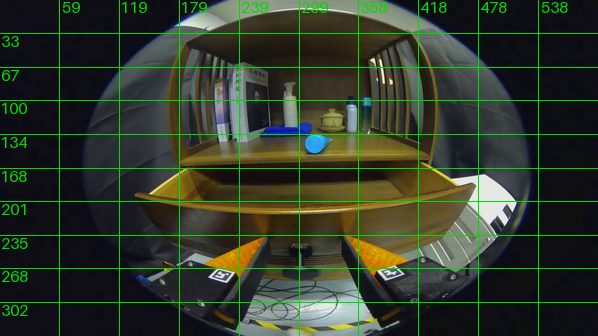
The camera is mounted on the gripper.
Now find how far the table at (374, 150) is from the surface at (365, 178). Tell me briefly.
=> That's roughly 0.160 metres.
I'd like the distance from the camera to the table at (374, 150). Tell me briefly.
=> About 0.258 metres.
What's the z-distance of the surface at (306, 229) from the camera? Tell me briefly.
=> It's about 0.127 metres away.
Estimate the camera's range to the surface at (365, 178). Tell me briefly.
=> 0.400 metres or so.
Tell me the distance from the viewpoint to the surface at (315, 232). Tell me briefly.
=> The depth is 0.128 metres.
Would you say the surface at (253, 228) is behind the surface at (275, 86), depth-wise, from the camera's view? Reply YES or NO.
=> NO.
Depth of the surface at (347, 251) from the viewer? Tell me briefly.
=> Estimated at 0.115 metres.
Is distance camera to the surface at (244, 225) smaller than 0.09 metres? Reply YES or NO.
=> NO.
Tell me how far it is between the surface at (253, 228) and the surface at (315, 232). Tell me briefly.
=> Close to 0.056 metres.
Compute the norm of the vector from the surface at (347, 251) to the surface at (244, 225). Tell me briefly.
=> Best guess: 0.097 metres.
